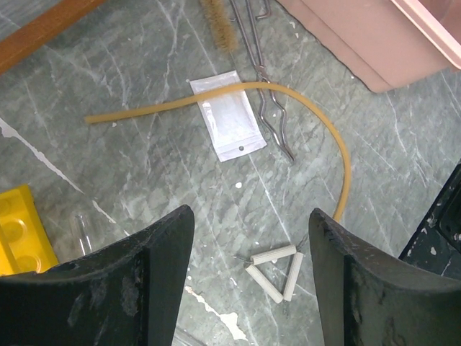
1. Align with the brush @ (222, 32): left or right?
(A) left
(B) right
(A) left
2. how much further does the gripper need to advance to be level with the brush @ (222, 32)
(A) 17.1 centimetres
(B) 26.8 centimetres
(B) 26.8 centimetres
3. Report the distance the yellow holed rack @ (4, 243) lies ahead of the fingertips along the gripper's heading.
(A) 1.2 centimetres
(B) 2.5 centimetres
(A) 1.2 centimetres
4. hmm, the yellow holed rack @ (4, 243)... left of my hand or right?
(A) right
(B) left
(B) left
